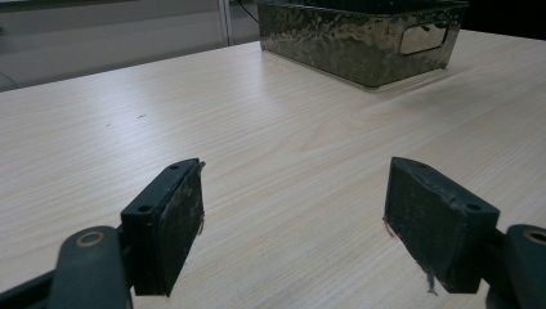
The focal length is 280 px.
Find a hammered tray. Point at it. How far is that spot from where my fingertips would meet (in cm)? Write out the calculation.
Where the fingertips would meet: pixel (296, 173), depth ≈ 11.4 cm
Hammered tray: pixel (361, 39), depth ≈ 31.3 cm
Ahead = object depth − fingertip depth = 31.3 − 11.4 = 19.9 cm
Right of the fingertips ≈ 8.9 cm
Down from the fingertips ≈ -13.7 cm
Total distance = √(ahead² + right² + down²) = √(19.9² + 8.9² + (-13.7)²) = 25.7 cm
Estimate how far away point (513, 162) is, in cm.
21.7
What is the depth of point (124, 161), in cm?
22.7
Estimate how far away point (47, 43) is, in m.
1.145
